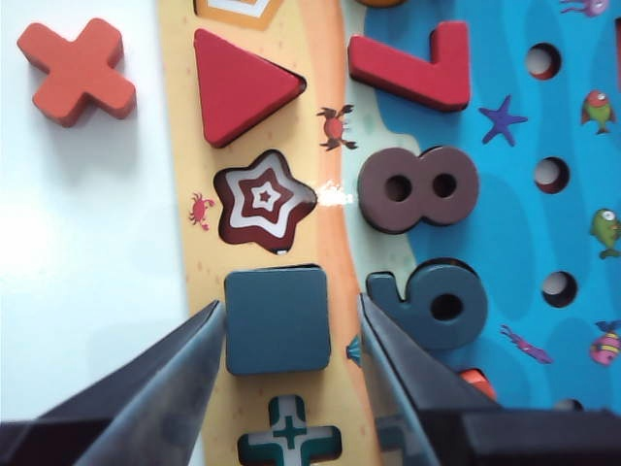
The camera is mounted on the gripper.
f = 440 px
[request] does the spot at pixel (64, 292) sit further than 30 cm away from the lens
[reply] No
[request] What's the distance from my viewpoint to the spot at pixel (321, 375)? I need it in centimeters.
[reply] Maybe 15.0 cm.
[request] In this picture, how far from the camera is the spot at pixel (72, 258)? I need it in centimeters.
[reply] 14.8 cm or so.
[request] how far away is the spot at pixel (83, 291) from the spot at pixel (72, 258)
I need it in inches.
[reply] Looks like 0.5 in.
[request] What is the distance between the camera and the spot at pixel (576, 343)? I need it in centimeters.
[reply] It's about 15.3 cm away.
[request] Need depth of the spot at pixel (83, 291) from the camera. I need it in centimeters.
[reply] Around 14.8 cm.
